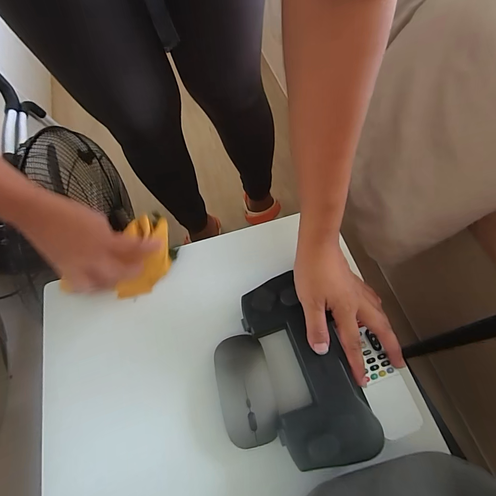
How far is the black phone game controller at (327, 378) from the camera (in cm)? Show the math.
Edge pixels: (263, 283), (347, 464)
Real span: about 20.6 cm
Apparent span = sqrt((347 - 263)^2 + (464 - 283)^2) = 200 px
Focal length: about 310 px
Depth = focal length * real span / apparent span = 310 * 20.6 / 200 = 31.9 cm
